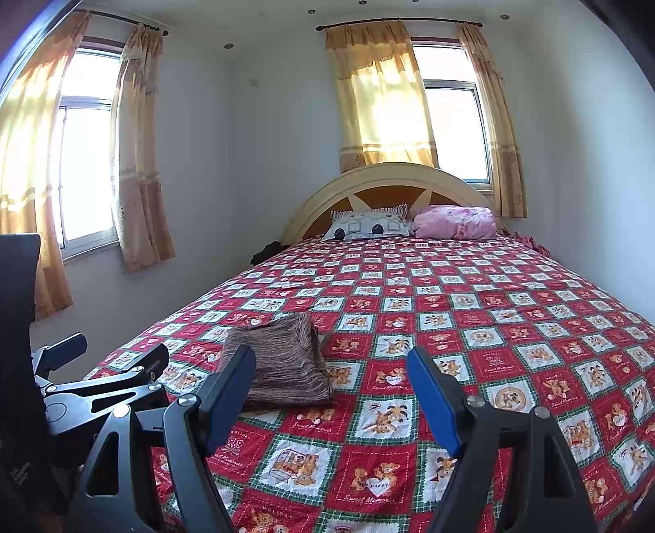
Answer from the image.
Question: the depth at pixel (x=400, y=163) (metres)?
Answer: 1.743 m

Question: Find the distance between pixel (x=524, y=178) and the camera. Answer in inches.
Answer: 58.8 in

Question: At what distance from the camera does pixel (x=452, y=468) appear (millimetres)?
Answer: 201 mm

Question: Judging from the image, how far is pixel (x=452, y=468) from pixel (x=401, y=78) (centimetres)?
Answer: 235.1 cm

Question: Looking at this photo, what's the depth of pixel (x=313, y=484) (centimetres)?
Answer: 21.6 cm

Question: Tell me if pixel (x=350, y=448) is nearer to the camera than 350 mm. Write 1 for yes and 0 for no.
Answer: 1

